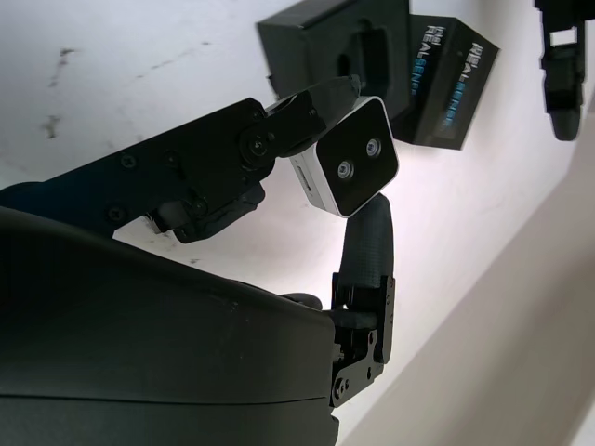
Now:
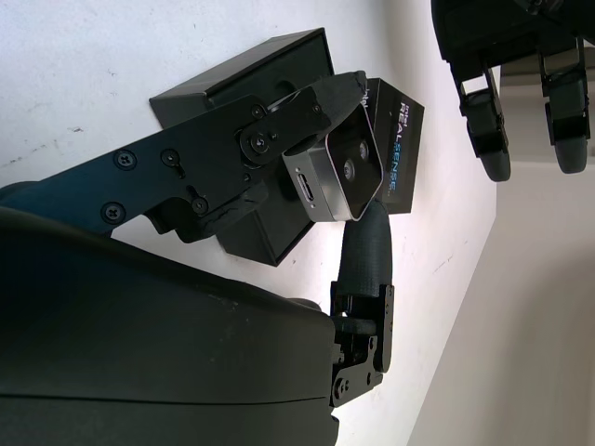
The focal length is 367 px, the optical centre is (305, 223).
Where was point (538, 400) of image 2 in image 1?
[549, 350]
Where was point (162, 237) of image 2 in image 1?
hidden
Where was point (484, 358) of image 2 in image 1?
[509, 304]
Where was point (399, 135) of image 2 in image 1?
[465, 75]
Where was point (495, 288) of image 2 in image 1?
[542, 244]
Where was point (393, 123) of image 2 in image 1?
[460, 63]
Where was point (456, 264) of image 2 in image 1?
[503, 211]
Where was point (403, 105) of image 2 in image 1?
[476, 46]
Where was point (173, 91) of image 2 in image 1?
[276, 19]
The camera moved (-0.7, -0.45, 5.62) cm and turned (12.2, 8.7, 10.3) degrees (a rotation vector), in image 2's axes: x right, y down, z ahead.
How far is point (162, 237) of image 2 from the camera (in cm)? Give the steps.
Same point in image 1: hidden, so can't triangulate
Depth by eye ≈ 16.9 cm
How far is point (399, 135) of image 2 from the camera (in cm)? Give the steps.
Same point in image 1: (465, 75)
Lens distortion: small
Corrected for the turn = (465, 75) rotated by (-12.2, -8.7, -10.3) degrees = (376, 146)
Disparity in x = 376 − 399 = -23 px
Pixels from centre = 376 − 305 = 71 px
Depth = (focal length × move right − pixels from centre × move ahead) / disparity = (367 × (-0.7) − 71 × 5.62) / (-23) = (-256.9 − 399.02) / (-23) = -655.92 / (-23) = 28.5 cm
